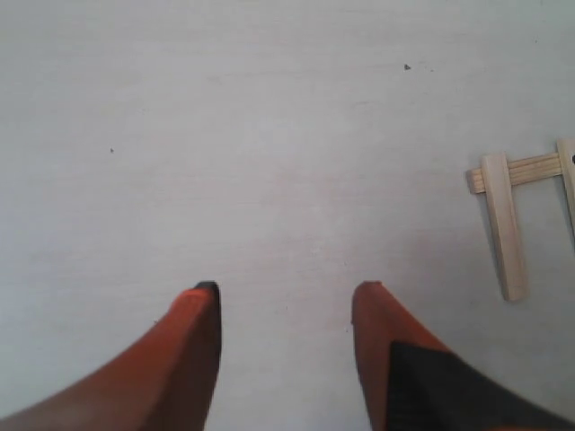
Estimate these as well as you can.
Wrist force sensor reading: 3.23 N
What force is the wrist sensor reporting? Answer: 3.23 N
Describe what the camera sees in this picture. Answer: The view looks down on a pale, mostly bare surface with a few small dark specks. Flat wooden sticks are arranged at the right edge, with one lying across another and part of the arrangement cut off. Two dark, blurry gripper fingers with reddish-orange areas reach in from the bottom.
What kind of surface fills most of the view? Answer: A pale, whitish-grey flat surface
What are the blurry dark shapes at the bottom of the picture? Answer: The gripper's two fingers
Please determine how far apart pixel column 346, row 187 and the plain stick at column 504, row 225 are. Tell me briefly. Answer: Just about 12.4 cm.
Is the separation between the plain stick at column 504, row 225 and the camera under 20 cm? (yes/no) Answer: no
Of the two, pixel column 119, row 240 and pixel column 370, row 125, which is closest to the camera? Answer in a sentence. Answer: Pixel column 119, row 240 is closer.
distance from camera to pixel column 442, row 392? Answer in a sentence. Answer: Its depth is about 6.9 cm.
